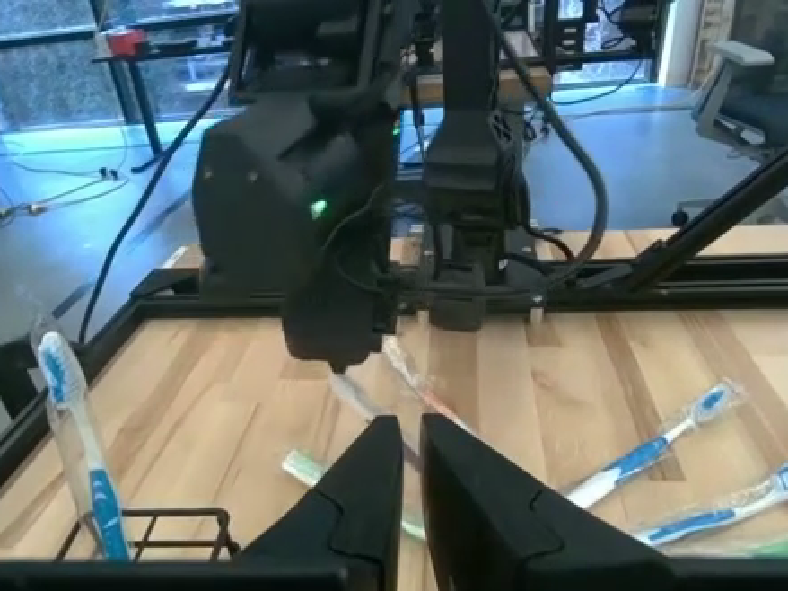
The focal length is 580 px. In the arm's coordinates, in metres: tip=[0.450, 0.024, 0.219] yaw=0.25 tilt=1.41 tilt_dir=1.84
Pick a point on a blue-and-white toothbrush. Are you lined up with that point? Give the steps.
Blue-and-white toothbrush: at (105, 502)
Where the gripper would land if lowered straight down: below the picture
Gap right in the picture ≈ -0.140 m
Gap up in the picture ≈ 0.103 m
Picture right, in the arm's axes = (cos(yaw), sin(yaw)) = (cos(0.25), sin(0.25)) = (0.969, 0.247)
Picture up, in the arm's axes = (-sin(yaw), cos(yaw)) = (-0.247, 0.969)
Move = gap right × picture right + gap up × picture up = -0.140 × (0.969, 0.247) + 0.103 × (-0.247, 0.969) = (-0.161, 0.065) m
Target = tip + move = (0.450, 0.024) + (-0.161, 0.065) = (0.289, 0.089) m
Length of the move = √((-0.161)² + 0.065²) = 0.174 m
Lined up (within 0.02 m)? 0.174 ≥ 0.02, so no
